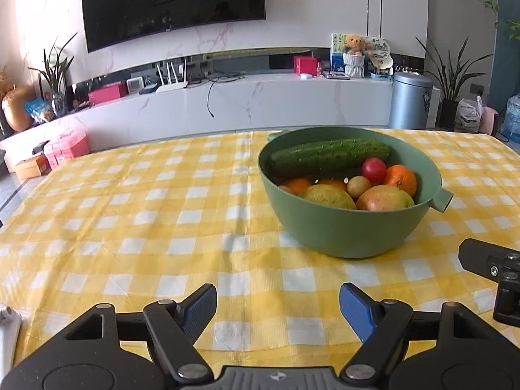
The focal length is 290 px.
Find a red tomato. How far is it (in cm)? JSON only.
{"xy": [375, 170], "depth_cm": 30.8}
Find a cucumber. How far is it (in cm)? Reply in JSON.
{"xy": [313, 158], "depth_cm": 31.0}
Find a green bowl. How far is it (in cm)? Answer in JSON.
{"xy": [347, 233], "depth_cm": 23.7}
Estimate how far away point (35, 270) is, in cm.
26.9
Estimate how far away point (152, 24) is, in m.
1.36
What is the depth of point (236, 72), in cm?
175.8
